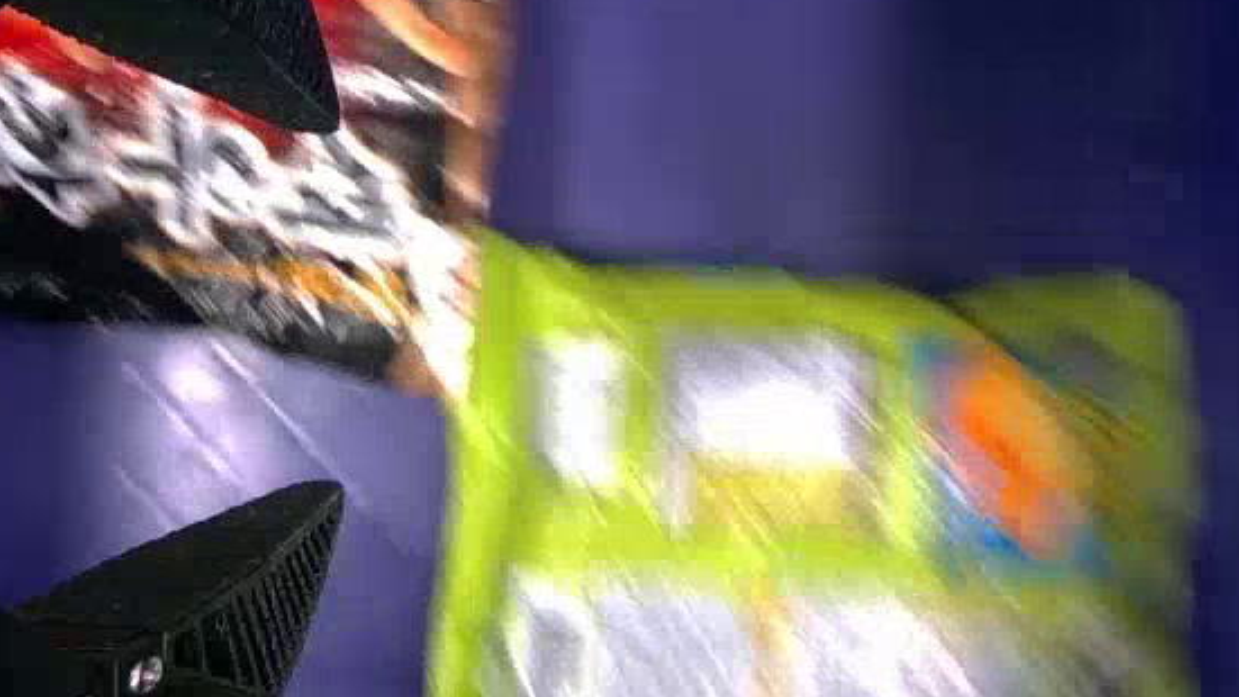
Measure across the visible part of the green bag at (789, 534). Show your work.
Actual size ≈ 23.3 cm
Edges: (450, 511), (1186, 561)
Apparent size = sqrt((1186 - 450)^2 + (561 - 511)^2) = 738 px
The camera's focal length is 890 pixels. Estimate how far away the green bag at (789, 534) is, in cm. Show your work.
Distance = focal length * actual size / apparent size = 890 * 23.3 / 738 = 28.1 cm
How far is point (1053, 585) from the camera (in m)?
0.264
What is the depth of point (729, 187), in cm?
30.3
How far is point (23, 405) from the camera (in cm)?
29.5
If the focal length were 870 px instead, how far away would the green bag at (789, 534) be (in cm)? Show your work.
Distance = focal length * actual size / apparent size = 870 * 23.3 / 738 = 27.5 cm
